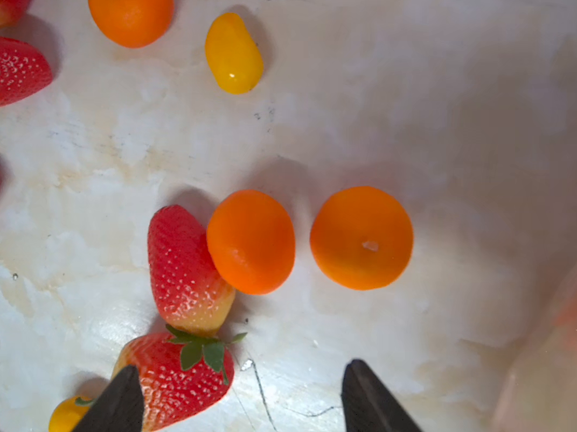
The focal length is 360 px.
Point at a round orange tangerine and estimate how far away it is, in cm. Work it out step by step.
Position in the image: (362, 233)
Endpoints: (317, 215), (408, 261)
Apparent size = √((408 − 317)² + (261 − 215)²) = 102 px
Actual size ≈ 4.2 cm
Depth = focal length × actual size / apparent size = 360 × 4.2 / 102 = 14.8 cm
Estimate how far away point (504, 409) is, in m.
0.168
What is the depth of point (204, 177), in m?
0.196
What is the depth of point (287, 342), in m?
0.187
